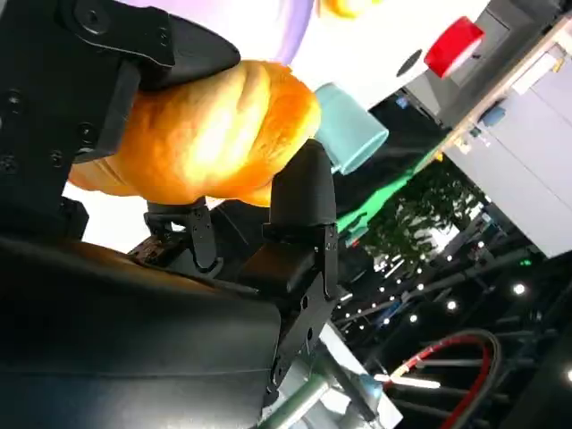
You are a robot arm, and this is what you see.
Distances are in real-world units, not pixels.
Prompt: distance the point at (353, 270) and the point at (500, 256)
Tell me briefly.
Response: Roughly 8.9 feet.

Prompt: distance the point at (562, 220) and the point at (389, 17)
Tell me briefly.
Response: Roughly 7.7 feet.

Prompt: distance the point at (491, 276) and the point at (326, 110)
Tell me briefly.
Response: Roughly 17.8 feet.

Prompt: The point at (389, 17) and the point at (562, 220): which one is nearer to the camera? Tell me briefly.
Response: The point at (389, 17) is closer.

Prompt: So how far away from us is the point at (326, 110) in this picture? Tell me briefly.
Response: I'd say 1.4 feet.

